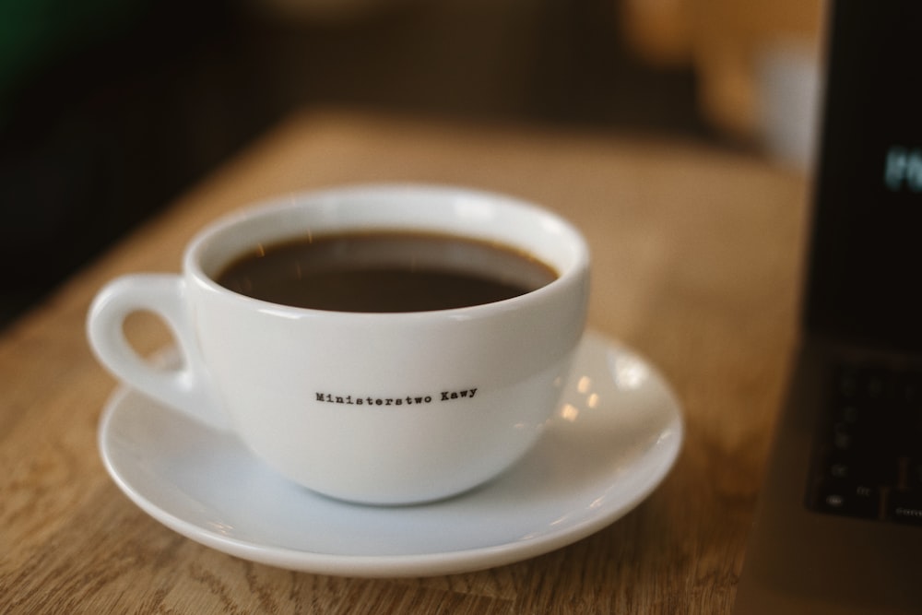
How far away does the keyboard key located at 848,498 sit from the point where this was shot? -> 384 mm
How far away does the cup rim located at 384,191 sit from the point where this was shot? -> 448 mm
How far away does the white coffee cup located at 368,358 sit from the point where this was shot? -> 360 mm
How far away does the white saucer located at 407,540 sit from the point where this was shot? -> 368 mm
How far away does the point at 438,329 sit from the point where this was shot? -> 360 mm
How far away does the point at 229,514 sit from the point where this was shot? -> 374 mm
